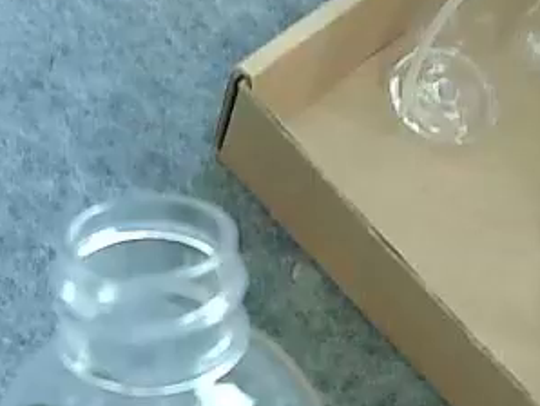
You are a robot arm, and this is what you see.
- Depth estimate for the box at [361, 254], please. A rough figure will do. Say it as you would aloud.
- Twenty-one centimetres.
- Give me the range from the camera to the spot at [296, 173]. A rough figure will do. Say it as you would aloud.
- Twenty-two centimetres.
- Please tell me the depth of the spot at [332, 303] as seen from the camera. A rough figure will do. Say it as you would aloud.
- Twenty-four centimetres.
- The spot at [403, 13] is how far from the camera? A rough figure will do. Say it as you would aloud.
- Twenty-seven centimetres.
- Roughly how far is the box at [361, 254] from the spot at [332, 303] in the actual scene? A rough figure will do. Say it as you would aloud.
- Three centimetres.
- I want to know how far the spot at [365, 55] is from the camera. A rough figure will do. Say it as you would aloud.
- Twenty-seven centimetres.
